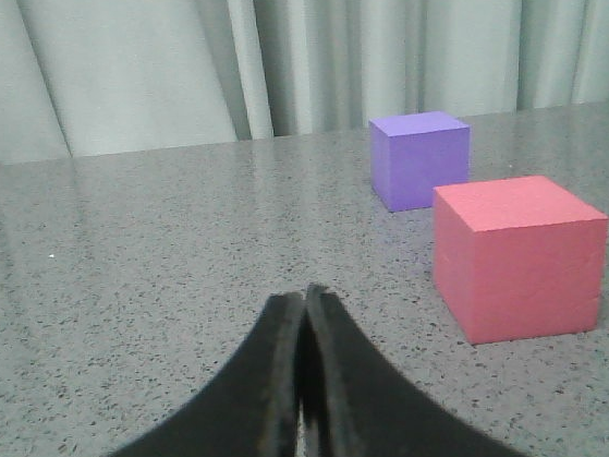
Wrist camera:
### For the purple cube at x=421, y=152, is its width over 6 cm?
yes

